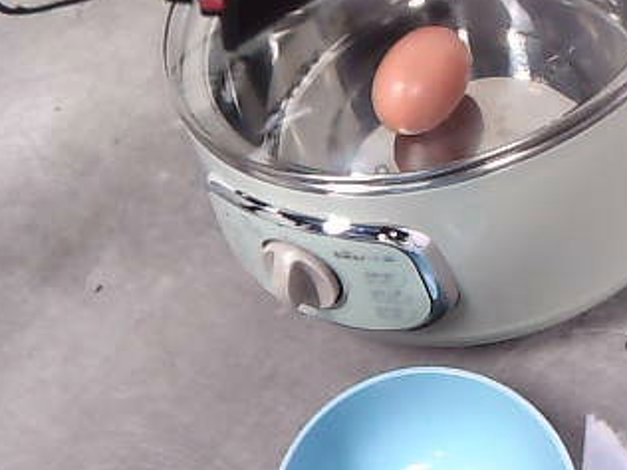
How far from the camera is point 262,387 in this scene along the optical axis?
45.8 centimetres

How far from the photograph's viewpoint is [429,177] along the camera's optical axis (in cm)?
32.6

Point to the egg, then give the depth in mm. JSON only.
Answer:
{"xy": [421, 78], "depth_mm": 432}

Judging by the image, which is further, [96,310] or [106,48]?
[106,48]

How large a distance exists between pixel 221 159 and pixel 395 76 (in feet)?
0.356

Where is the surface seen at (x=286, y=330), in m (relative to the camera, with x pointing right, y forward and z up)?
(-0.014, 0.476, -0.051)

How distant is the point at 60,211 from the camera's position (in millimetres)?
587

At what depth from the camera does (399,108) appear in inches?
17.16

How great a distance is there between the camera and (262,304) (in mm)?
491

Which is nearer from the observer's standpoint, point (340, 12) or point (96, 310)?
point (340, 12)

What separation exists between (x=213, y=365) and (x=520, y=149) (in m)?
0.224

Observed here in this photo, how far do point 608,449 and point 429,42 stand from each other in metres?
0.335

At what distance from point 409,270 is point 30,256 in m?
0.308

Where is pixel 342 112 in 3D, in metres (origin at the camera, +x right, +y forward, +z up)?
(0.016, 0.499, 0.068)

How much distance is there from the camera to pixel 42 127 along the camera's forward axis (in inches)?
25.46

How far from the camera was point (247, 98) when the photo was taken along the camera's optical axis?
1.449 ft

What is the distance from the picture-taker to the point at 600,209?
35.3cm

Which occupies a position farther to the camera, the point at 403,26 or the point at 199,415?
the point at 403,26
